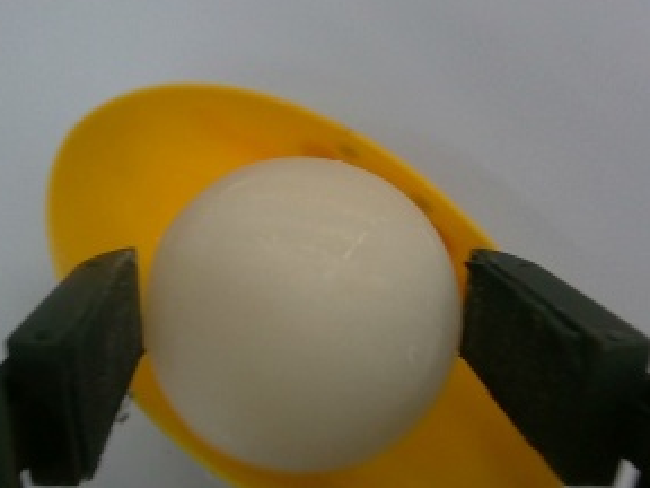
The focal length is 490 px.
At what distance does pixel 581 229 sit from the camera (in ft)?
0.520

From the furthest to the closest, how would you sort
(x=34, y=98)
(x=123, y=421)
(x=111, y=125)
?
(x=34, y=98)
(x=123, y=421)
(x=111, y=125)

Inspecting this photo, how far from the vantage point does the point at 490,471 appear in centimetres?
10.8

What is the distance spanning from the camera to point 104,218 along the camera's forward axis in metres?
0.114

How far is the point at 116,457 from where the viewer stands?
146 millimetres

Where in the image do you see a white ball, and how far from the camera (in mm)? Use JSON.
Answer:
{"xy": [305, 312], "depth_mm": 77}

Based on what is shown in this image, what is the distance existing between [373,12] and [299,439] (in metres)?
0.145

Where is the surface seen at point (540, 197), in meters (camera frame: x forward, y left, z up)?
(0.160, -0.065, 0.014)

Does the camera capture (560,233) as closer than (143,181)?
No

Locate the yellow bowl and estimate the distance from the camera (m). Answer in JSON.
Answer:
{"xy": [113, 175], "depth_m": 0.114}

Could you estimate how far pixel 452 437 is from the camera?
0.376 ft

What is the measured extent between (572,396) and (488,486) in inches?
1.65

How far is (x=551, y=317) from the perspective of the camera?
0.260 ft

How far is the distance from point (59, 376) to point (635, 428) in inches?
3.13

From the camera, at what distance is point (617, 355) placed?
0.232ft

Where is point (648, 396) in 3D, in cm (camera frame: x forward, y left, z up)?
(7.2, -4.4, -2.1)

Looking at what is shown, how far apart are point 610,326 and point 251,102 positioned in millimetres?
78

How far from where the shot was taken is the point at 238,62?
168 mm

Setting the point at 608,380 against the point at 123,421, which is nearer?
the point at 608,380
